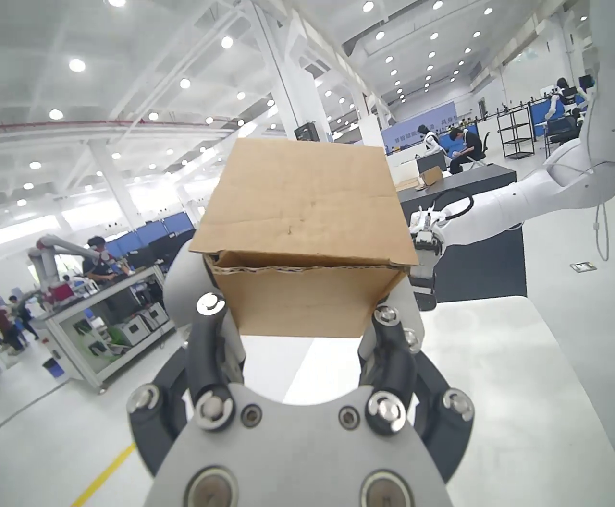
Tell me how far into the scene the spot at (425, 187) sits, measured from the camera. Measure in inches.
From the viewpoint of this photo, the spot at (425, 187) is 48.0 inches away.
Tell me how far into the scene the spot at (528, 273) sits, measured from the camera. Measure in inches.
From the viewpoint of this photo, the spot at (528, 273) is 62.4 inches away.
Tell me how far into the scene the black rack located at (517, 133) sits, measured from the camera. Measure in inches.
From the viewpoint of this photo, the black rack located at (517, 133) is 186.2 inches away.
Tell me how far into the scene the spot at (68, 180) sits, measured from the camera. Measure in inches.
From the viewpoint of this photo, the spot at (68, 180) is 224.0 inches away.
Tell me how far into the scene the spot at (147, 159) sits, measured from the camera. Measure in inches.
From the viewpoint of this photo, the spot at (147, 159) is 266.1 inches away.
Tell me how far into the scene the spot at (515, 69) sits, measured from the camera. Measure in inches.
From the viewpoint of this photo, the spot at (515, 69) is 202.3 inches away.
